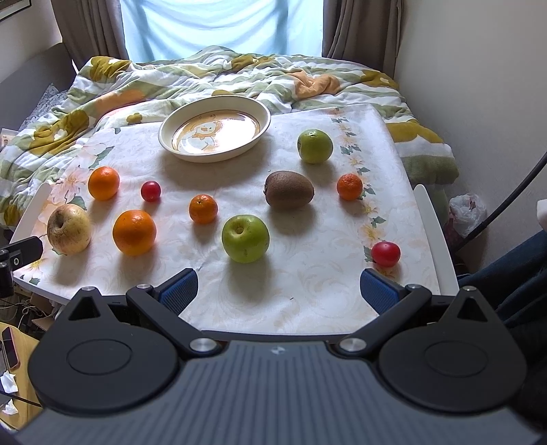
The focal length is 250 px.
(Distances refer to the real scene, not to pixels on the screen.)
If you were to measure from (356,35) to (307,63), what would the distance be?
40.7 centimetres

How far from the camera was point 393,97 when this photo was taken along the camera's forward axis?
2.894 ft

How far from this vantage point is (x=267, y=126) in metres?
0.401

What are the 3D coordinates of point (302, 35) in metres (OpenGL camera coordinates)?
(0.164, 1.108, -1.341)

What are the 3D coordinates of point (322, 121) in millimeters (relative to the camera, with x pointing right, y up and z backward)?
(90, 174, -473)

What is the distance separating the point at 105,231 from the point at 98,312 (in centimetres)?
31.0

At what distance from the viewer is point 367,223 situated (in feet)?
1.059

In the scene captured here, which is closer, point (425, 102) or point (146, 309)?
point (146, 309)

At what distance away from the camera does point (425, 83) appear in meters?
0.934

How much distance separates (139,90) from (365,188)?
3.263ft

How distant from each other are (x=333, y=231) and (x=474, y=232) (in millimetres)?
493

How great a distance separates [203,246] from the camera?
30.0cm

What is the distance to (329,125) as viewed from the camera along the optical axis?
463 millimetres

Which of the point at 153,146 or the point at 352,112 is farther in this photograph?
the point at 352,112

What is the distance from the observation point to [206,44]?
4.445 ft

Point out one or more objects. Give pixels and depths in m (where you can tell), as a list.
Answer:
- plate (178, 151)
- table (434, 219): 0.281 m

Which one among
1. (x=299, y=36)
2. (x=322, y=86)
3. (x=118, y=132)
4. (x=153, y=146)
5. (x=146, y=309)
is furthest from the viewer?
(x=299, y=36)

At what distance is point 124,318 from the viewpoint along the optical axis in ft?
0.251
